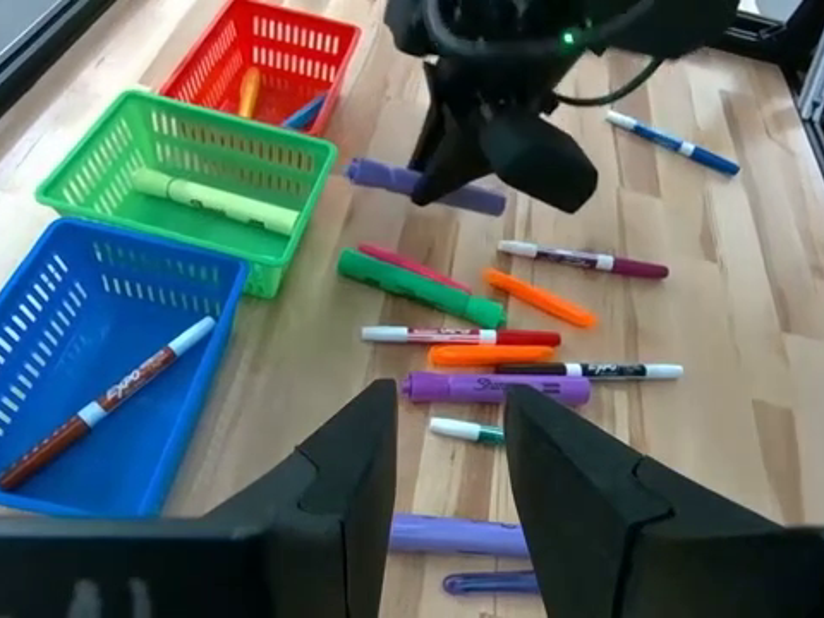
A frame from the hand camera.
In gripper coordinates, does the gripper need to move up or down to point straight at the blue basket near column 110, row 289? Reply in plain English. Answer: In the end effector's frame, pointing straight at the blue basket near column 110, row 289 requires the gripper to move down.
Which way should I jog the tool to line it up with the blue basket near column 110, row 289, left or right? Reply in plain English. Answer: To reach the blue basket near column 110, row 289, the hand has to go left.
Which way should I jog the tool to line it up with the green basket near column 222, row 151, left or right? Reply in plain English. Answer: To reach the green basket near column 222, row 151, the hand has to go left.
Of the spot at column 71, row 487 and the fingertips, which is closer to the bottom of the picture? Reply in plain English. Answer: The spot at column 71, row 487 is nearer the bottom of the picture than the fingertips.
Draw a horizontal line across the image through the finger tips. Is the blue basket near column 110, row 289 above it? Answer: Yes.
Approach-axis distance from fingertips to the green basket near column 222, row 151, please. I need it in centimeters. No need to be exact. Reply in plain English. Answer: In the gripper's forward direction, the gap from the tips to the green basket near column 222, row 151 measures 32cm.
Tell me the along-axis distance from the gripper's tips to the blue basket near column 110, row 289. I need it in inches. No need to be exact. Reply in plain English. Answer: Along the tool axis, the blue basket near column 110, row 289 sits beyond the tool tip by 9in.
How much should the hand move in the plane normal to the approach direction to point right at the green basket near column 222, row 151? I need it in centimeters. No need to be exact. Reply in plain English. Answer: The sideways and vertical offset from the gripper's axis to the green basket near column 222, row 151 is 15cm left and 3cm up.
